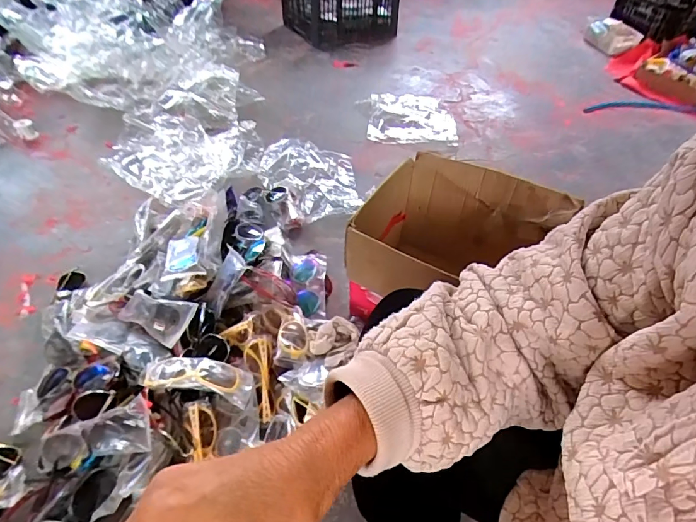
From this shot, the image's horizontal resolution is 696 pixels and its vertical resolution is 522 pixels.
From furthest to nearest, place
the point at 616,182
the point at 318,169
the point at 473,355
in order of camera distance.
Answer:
the point at 616,182, the point at 318,169, the point at 473,355

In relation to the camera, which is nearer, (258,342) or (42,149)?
(258,342)

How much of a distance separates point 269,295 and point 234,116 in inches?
31.23

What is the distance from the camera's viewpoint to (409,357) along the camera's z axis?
9.75 inches

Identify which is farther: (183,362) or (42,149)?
(42,149)

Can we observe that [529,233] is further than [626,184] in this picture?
No

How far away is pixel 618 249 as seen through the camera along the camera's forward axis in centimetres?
23.0

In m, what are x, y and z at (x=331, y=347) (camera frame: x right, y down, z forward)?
(-0.027, 0.162, 0.788)

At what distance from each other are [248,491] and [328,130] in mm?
1377

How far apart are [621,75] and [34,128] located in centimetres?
266.6

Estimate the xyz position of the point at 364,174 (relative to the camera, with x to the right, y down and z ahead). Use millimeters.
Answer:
(52, -255, 1239)

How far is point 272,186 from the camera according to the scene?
117.3cm

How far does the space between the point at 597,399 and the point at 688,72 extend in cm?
265.1

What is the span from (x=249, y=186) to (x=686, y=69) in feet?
7.95

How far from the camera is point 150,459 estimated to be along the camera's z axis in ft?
2.11

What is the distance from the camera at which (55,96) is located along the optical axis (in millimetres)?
1452

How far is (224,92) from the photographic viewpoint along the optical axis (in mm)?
1395

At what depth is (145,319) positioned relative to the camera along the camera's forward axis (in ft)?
2.60

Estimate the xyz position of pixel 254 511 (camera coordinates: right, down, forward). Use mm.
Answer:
(-41, 113, 193)

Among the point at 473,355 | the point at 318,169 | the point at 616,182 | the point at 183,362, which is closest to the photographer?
the point at 473,355

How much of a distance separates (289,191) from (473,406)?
0.94 meters

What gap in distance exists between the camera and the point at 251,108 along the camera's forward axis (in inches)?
56.79

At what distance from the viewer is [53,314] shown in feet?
2.80
